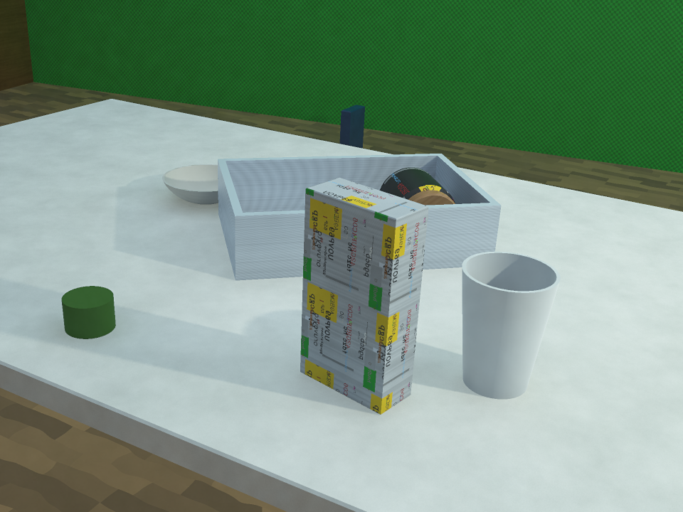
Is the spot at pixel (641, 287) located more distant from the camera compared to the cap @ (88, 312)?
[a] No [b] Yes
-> b
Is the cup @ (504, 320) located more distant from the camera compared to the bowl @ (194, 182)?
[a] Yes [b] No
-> b
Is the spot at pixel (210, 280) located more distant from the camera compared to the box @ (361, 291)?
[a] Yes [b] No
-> a
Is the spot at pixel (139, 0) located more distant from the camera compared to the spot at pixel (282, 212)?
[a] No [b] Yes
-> b
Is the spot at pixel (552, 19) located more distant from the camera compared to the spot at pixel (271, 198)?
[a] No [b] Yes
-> b
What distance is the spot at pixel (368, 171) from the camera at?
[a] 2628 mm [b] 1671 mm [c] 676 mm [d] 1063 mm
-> d
